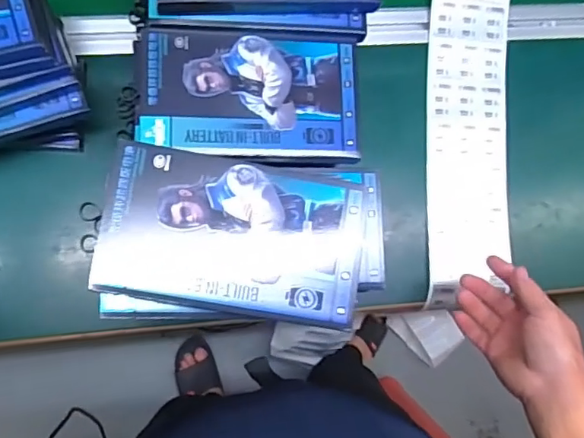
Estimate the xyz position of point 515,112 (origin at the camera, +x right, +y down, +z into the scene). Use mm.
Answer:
(249, -120, 636)

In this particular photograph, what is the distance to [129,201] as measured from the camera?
1.053 feet

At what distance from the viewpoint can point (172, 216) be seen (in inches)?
12.79

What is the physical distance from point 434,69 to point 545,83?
12.5cm

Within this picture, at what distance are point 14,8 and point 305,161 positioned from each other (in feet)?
0.835

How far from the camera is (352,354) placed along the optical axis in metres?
1.198

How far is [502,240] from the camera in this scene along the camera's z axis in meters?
0.625

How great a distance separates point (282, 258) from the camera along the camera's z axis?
1.105 feet

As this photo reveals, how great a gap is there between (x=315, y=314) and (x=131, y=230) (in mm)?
125

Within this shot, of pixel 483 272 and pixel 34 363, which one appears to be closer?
pixel 483 272

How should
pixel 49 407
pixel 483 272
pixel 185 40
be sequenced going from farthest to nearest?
pixel 49 407, pixel 483 272, pixel 185 40

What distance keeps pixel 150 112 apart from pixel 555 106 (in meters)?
0.498

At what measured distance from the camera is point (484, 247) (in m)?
0.619

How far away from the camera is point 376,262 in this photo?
42.3cm

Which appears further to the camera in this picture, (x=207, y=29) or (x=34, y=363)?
(x=34, y=363)

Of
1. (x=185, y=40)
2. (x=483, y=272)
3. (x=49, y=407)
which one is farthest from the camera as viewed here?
(x=49, y=407)

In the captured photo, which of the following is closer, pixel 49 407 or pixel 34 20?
pixel 34 20

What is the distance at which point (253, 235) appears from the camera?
33.5 centimetres

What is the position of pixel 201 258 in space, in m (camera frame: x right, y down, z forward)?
(-0.057, 0.024, 0.326)

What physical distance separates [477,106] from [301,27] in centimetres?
30.7

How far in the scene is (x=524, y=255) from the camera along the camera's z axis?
0.626 m

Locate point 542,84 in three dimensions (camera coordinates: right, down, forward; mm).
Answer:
(278, -150, 636)
